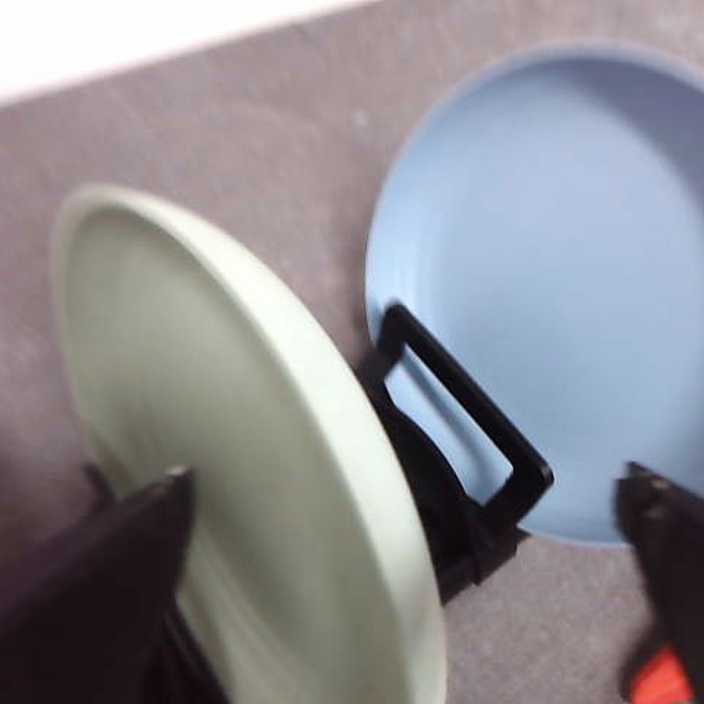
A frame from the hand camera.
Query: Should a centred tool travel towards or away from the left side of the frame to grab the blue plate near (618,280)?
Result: Away from.
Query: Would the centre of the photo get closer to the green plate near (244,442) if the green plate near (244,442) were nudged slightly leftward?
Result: No.
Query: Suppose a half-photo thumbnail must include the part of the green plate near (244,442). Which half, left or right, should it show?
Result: Left.
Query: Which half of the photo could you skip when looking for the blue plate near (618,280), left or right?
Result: Left.
